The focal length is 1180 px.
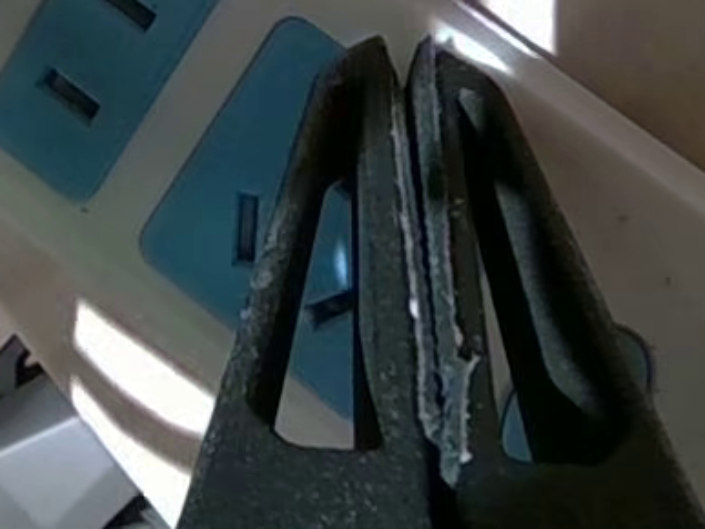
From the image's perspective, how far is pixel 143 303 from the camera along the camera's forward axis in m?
0.160

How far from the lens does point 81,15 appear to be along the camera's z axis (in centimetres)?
15.2

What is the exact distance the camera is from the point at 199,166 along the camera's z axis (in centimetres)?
15.4

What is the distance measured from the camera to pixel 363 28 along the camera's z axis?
145 mm

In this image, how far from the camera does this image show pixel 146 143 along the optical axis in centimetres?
15.5

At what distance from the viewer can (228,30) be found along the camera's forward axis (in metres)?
0.149

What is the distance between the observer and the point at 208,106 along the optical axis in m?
0.152
